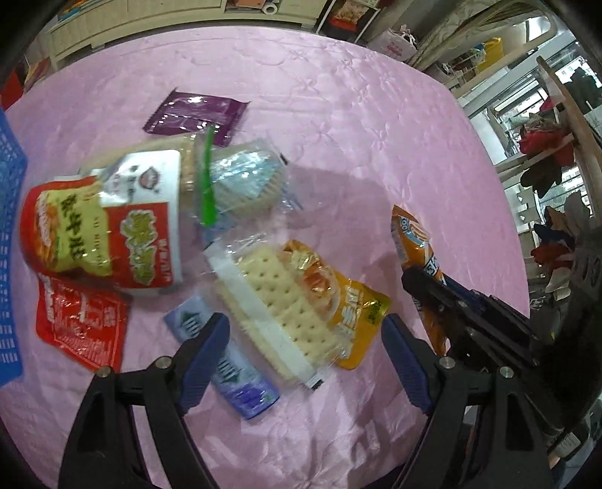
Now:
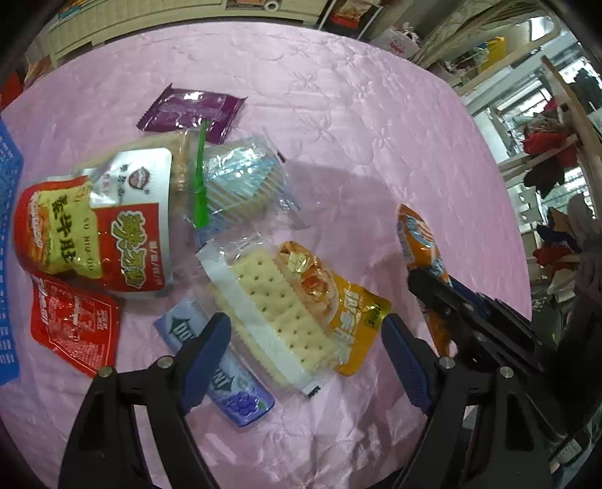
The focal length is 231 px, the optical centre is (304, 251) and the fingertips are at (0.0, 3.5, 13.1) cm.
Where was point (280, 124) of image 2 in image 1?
[282, 128]
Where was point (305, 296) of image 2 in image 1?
[308, 292]
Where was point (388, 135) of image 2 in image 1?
[386, 137]
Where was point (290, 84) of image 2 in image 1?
[291, 89]
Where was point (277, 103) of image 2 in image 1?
[279, 107]
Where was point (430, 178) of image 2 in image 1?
[427, 178]
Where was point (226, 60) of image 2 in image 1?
[229, 65]
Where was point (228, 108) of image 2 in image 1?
[232, 112]
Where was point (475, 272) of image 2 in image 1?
[472, 270]
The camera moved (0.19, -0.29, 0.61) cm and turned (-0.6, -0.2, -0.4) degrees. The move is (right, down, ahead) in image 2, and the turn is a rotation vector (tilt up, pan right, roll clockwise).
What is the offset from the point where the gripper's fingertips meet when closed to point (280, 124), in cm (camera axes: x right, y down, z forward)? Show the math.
Same point in image 1: (282, 128)
Lens distortion: too large to triangulate
Depth ~ 14.5 cm
Right of the camera ~ -1.7 cm
Down from the camera ~ -9.0 cm
Offset = (right, down, depth) - fingertips = (-1.7, -9.0, 14.5) - (0.0, 3.5, 13.1) = (-1.7, -12.5, 1.4) cm
Would closing now pinch that exact spot? no
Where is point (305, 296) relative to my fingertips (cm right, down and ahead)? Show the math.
Same point in image 1: (308, 292)
Lens distortion: small
Without the rotation = (308, 292) rotated by (0.6, 0.2, 0.4) degrees = (309, 290)
Parallax in y = 290 - 296 = -6 px, too small to triangulate
Depth ~ 13.0 cm
Right of the camera = (x - centre x) * depth / focal length = (305 - 304) * 13.0 / 231 = 0.1 cm
Down from the camera = (y - centre y) * depth / focal length = (296 - 251) * 13.0 / 231 = 2.5 cm
Offset = (right, down, depth) - fingertips = (0.1, 2.5, 13.0) - (0.0, 3.5, 13.1) = (0.1, -1.0, -0.1) cm
Would closing now pinch that exact spot? yes
